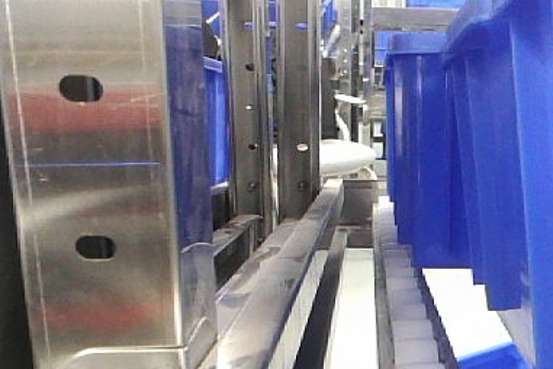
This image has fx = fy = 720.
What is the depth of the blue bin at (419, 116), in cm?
51.8
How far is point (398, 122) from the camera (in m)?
0.567
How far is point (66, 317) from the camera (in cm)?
23.4
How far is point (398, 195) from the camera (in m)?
0.605
